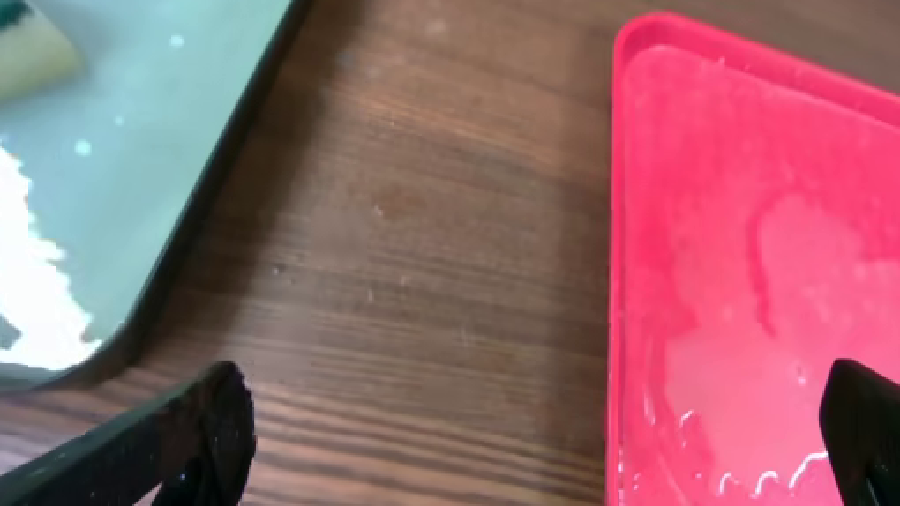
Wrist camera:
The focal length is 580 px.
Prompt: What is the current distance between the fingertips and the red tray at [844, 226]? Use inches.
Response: 11.2 in.

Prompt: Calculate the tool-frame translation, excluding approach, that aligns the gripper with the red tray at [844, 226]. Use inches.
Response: Right: 6.8 in, down: 3.4 in.

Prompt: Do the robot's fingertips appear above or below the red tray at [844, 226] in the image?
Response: Below.

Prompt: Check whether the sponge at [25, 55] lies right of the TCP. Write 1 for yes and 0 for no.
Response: 0

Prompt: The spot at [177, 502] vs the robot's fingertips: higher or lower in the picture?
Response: Lower.

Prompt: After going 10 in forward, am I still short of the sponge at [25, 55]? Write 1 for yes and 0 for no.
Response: 0

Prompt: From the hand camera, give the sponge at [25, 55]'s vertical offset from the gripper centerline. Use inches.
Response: Up: 1.1 in.

